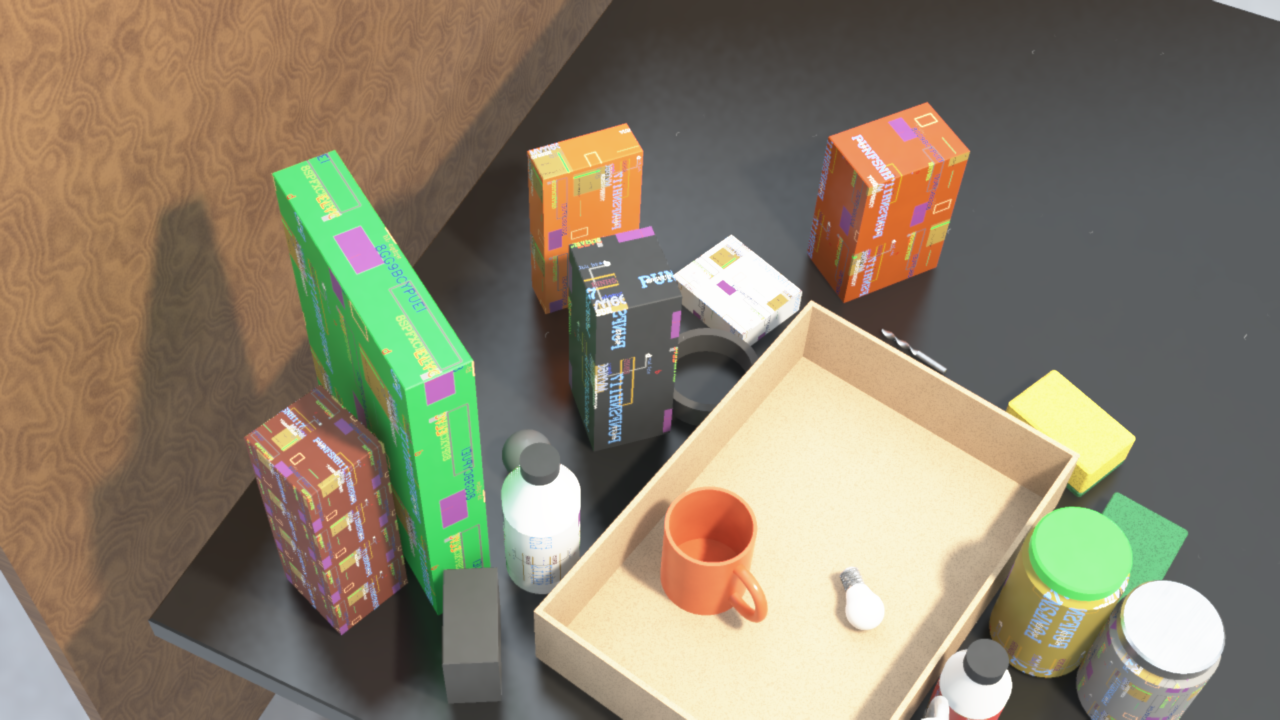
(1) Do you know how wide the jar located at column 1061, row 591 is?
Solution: About 7.6 cm.
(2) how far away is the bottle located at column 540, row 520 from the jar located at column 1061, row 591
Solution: About 38.3 cm.
